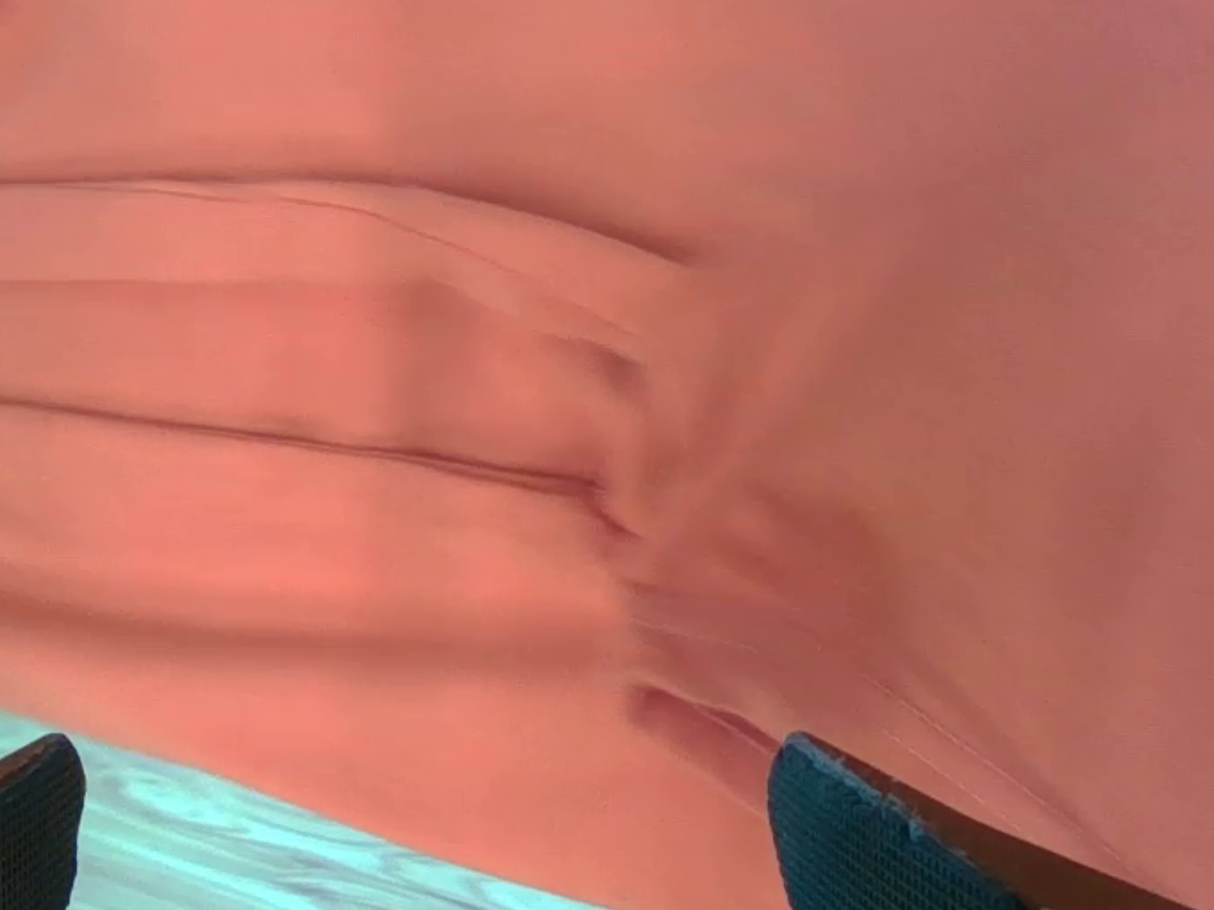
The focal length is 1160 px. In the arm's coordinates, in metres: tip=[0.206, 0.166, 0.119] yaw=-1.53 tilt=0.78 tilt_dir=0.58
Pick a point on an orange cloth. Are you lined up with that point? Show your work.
Orange cloth: pixel (431, 388)
Where the gripper would land, going straight down: (676, 583)
Offset right in the image ≈ -0.058 m
Offset up in the image ≈ 0.040 m
Image right, in the arm's axes = (cos(yaw), sin(yaw)) = (cos(-1.53), sin(-1.53)) = (0.041, -0.999)
Image up, in the arm's axes = (-sin(yaw), cos(yaw)) = (0.999, 0.041)
Move = offset right · image right + offset up · image up = -0.058 · (0.041, -0.999) + 0.040 · (0.999, 0.041) = (0.038, 0.060) m
Target = tip + move = (0.206, 0.166) + (0.038, 0.060) = (0.244, 0.226) m
Distance to move = √(0.038² + 0.060²) = 0.071 m
Lined up (within 0.02 m)? 0.071 ≥ 0.02, so no
